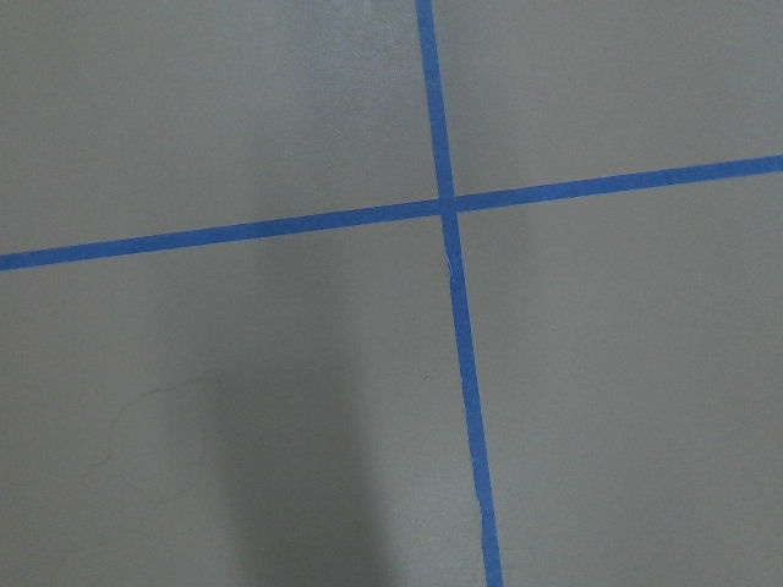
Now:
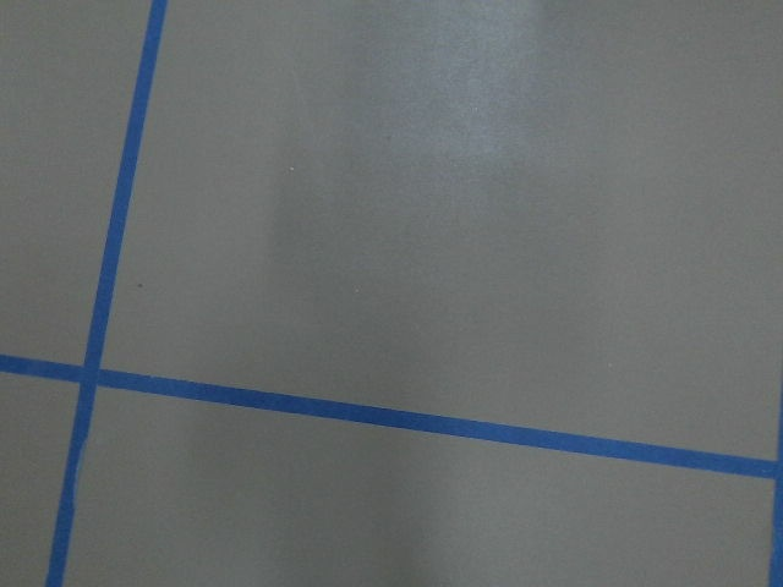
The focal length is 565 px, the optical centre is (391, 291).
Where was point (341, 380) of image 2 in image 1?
[54, 230]
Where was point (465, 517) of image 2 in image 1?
[189, 318]
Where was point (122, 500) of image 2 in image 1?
out of view
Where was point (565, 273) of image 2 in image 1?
[227, 84]
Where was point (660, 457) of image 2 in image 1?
[344, 223]
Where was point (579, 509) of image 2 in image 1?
[284, 285]
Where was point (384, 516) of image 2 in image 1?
[120, 336]
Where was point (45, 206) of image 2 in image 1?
out of view
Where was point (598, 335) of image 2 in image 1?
[268, 131]
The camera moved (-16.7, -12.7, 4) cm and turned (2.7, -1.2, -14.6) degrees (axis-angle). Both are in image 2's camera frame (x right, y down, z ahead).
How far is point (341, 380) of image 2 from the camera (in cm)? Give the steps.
In image 1: (54, 230)
Lens distortion: small
With the camera's turn undone = (54, 230) rotated by (-2.7, 1.2, 14.6) degrees = (94, 177)
Disparity in x = 94 - 341 = -247 px
Pixels from centre = 94 - 391 = -297 px
Depth = (focal length · move right - pixels from centre · move ahead) / disparity = (565 · (-16.7) - (-297) · 4) / (-247) = (-9435.5 - (-1188)) / (-247) = -8247.5 / (-247) = 33.4 cm
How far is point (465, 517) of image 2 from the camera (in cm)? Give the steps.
In image 1: (189, 318)
Lens distortion: small
With the camera's turn undone = (189, 318) rotated by (-2.7, 1.2, 14.6) degrees = (198, 294)
Disparity in x = 198 - 465 = -267 px
Pixels from centre = 198 - 391 = -193 px
Depth = (focal length · move right - pixels from centre · move ahead) / disparity = (565 · (-16.7) - (-193) · 4) / (-267) = (-9435.5 - (-772)) / (-267) = -8663.5 / (-267) = 32.4 cm
